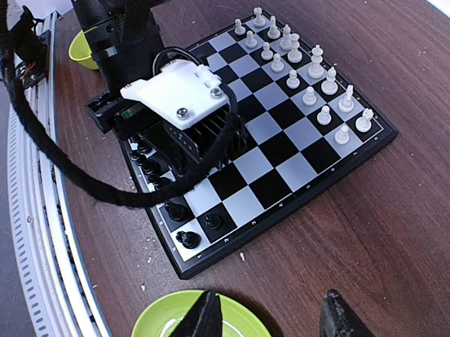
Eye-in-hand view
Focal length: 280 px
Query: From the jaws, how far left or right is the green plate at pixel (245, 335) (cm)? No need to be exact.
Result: left: 2
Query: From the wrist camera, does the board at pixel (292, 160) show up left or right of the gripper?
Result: right
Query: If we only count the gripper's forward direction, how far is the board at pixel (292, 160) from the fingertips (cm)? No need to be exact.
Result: 20
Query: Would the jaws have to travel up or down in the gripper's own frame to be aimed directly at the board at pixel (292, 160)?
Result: down
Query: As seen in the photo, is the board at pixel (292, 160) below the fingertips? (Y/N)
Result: N.
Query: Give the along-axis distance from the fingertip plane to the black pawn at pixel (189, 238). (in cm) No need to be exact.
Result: 14
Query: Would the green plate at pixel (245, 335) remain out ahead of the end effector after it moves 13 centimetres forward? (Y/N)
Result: N.
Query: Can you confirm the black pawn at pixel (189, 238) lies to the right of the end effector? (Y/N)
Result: N.
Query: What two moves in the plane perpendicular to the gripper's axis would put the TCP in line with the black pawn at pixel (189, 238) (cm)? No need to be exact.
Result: left: 7 / down: 9
